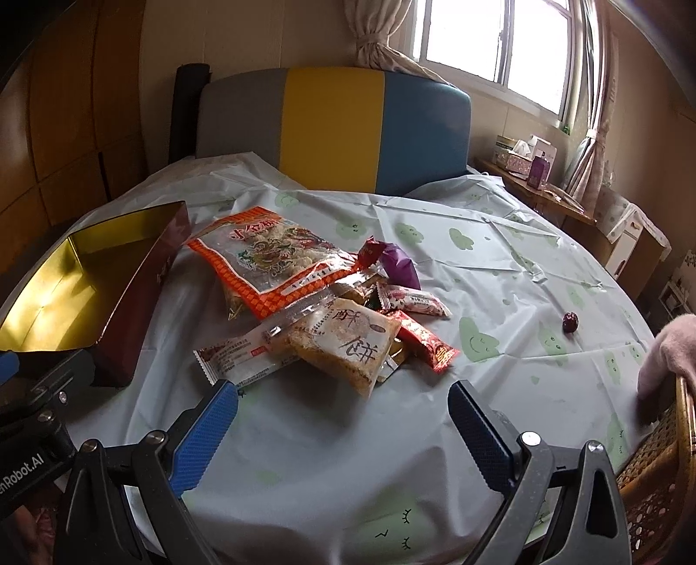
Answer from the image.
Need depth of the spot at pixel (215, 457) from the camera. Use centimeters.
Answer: 14.3
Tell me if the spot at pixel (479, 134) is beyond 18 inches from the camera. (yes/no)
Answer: yes
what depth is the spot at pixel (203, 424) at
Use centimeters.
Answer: 7.6
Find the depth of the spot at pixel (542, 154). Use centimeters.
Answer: 86.3
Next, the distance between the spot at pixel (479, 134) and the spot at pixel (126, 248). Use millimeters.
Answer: 1509
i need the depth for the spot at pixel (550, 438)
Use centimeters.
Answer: 16.2
